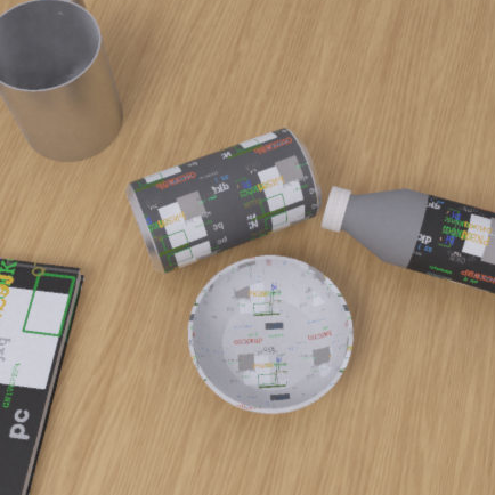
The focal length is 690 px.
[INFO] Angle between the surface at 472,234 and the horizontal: 12°
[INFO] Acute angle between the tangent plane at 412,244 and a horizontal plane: 49°
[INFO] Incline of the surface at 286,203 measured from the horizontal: 59°
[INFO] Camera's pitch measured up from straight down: 25°
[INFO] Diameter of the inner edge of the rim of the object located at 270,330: 10.0 centimetres
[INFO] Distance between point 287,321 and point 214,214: 8.9 centimetres
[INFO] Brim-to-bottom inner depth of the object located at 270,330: 2.7 centimetres
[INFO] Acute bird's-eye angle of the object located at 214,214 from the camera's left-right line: 22°
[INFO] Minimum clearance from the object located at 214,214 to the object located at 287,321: 1.4 centimetres
